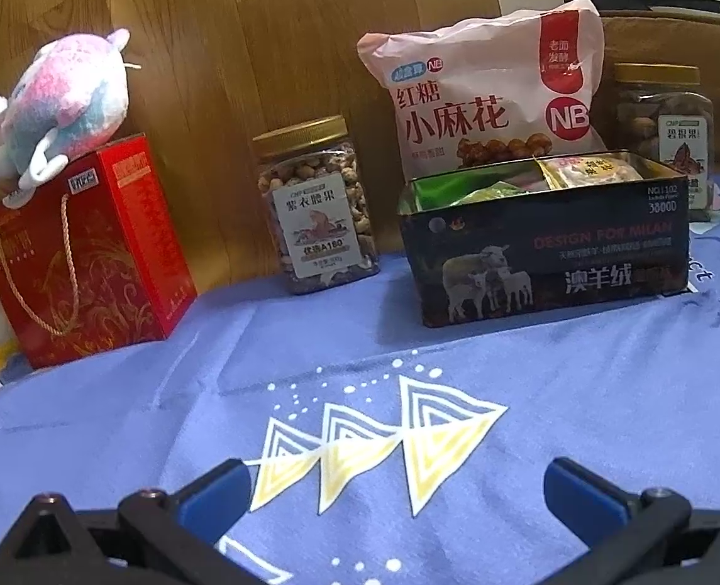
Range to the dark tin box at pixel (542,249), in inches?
~11.4 in.

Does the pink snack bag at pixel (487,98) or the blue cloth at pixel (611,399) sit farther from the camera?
The pink snack bag.

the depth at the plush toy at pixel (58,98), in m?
~0.322 m.

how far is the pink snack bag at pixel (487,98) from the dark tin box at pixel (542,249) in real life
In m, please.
~0.180 m.

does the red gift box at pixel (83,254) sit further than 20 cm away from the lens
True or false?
True.

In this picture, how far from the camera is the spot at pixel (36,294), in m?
~0.408 m.

